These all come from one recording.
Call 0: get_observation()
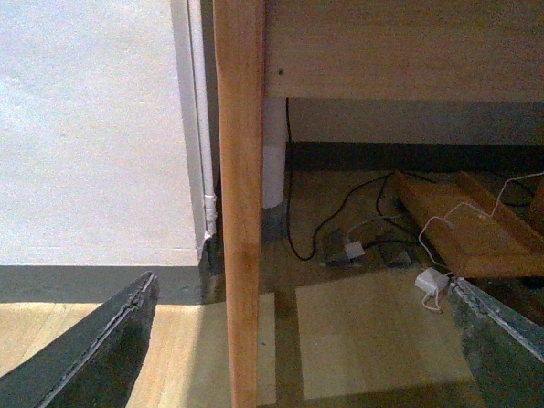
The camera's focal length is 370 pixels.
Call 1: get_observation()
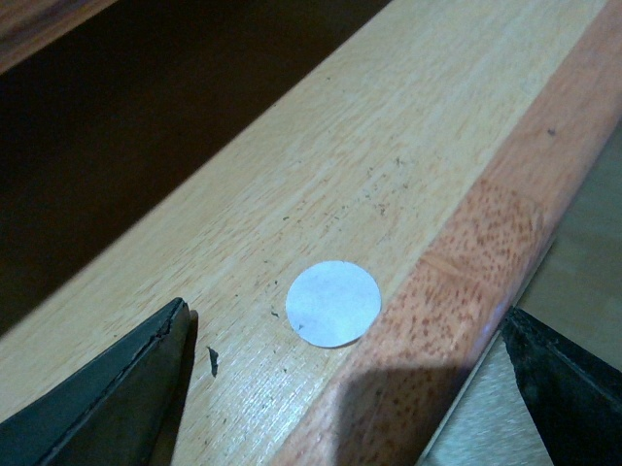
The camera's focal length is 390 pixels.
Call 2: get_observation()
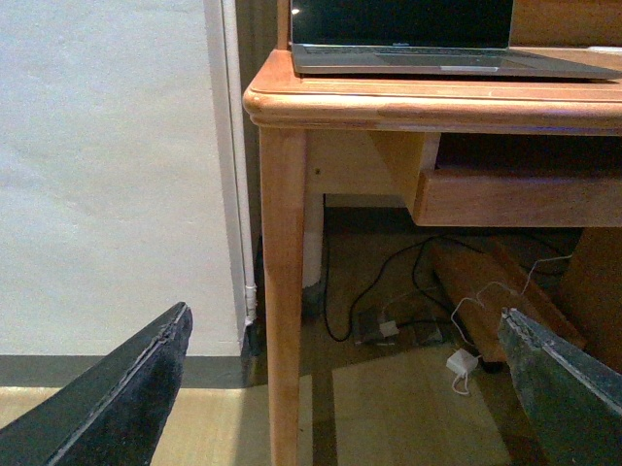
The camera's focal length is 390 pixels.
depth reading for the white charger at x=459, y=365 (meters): 0.981
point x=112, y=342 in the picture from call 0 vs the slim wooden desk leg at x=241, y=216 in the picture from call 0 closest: point x=112, y=342 in the picture from call 0
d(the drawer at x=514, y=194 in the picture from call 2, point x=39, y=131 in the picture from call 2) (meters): 0.658
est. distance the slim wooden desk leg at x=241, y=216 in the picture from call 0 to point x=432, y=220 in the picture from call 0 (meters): 0.753
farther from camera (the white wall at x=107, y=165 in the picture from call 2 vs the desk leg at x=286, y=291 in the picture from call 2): white wall
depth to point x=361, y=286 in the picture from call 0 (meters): 0.894
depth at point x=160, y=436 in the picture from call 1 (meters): 0.092
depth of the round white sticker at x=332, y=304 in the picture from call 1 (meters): 0.102
